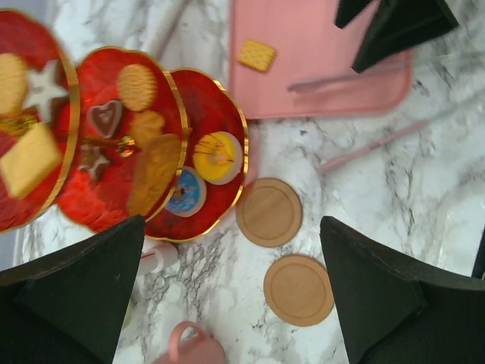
The rectangular biscuit located at (256, 54) width? Answer in centimetres. Return JSON.
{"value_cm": 4.6}
What is the true 3D distance from the pink mug located at (201, 349) to the star cookie located at (46, 96)? Answer in centimetres. Return JSON.
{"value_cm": 33.6}
Is the star cookie located at (46, 96) nearer the camera than the rectangular biscuit located at (256, 54), or is it the reverse? Return JSON.
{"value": "star cookie"}
